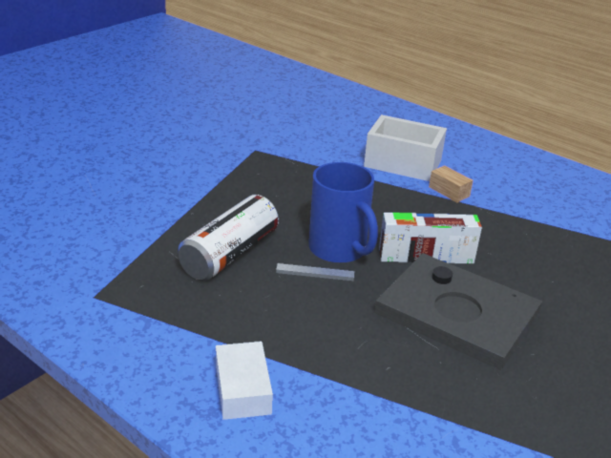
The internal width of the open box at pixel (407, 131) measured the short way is 2 inches.
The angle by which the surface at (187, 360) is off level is 0°.
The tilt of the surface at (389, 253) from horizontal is 90°.
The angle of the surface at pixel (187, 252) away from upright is 0°.
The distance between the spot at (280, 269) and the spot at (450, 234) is 8 inches.
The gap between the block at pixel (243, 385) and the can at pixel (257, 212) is 5 inches.
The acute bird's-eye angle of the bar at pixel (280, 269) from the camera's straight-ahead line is 86°.
